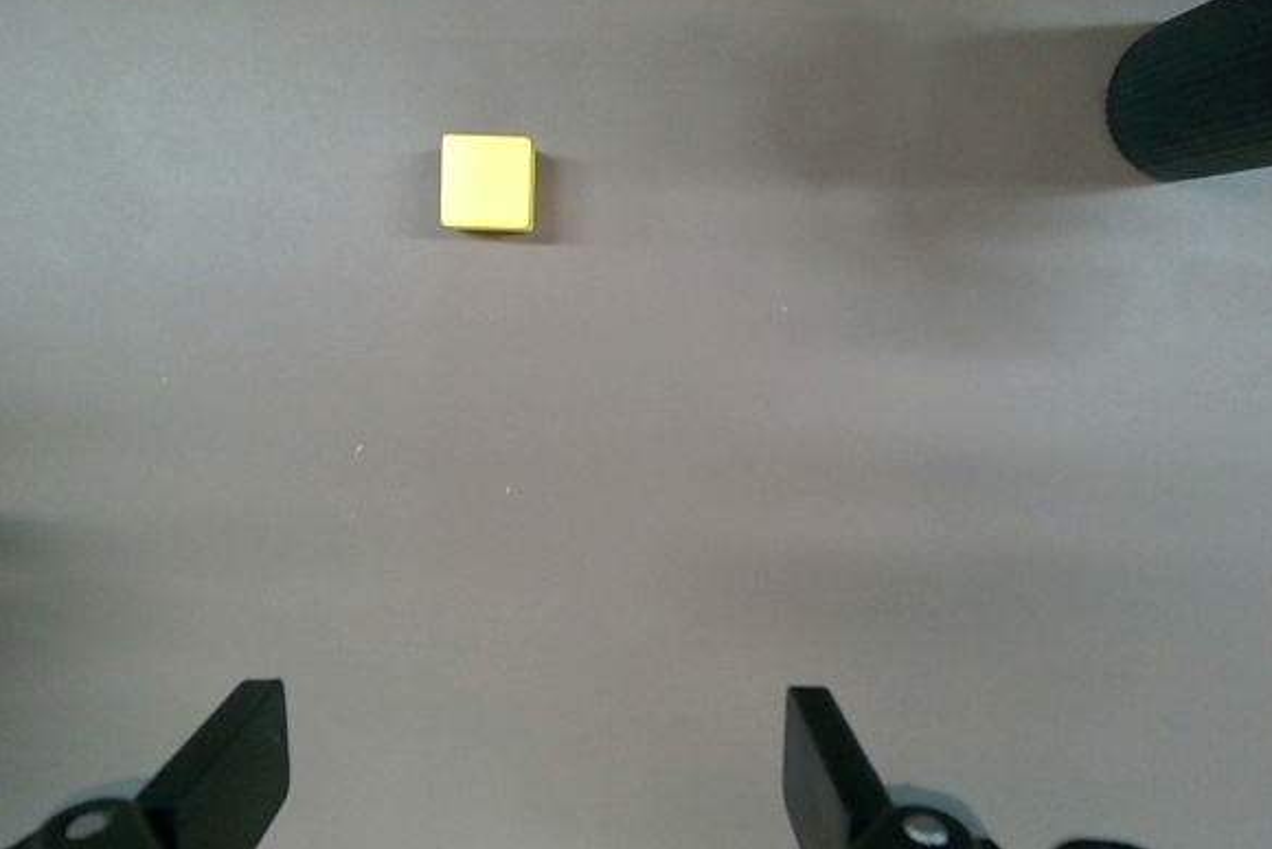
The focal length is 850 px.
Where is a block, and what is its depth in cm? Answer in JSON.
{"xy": [490, 170], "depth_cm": 47.0}
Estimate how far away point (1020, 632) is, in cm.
56.3
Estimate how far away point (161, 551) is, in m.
0.553
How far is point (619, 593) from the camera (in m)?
0.558
